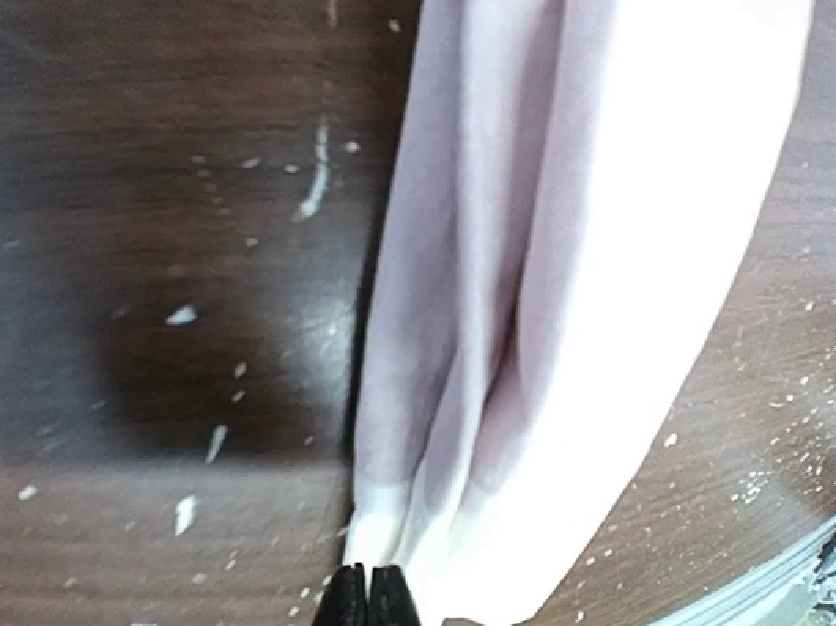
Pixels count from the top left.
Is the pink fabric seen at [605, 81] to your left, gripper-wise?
no

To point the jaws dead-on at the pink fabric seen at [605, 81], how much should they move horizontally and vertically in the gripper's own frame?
right 1.5 inches and up 3.5 inches

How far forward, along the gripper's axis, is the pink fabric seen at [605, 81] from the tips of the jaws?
around 0.9 inches

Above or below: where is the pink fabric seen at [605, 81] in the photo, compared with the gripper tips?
above

